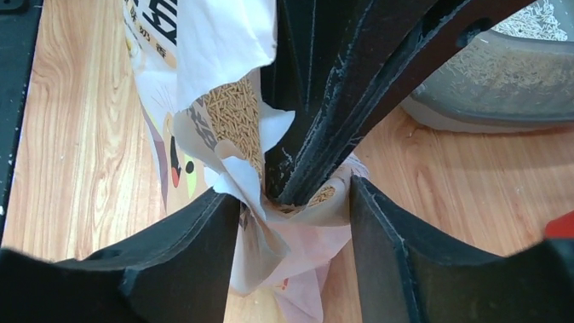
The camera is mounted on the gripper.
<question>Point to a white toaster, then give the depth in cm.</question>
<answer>I don't see a white toaster.</answer>
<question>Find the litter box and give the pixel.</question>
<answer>(531, 69)</answer>
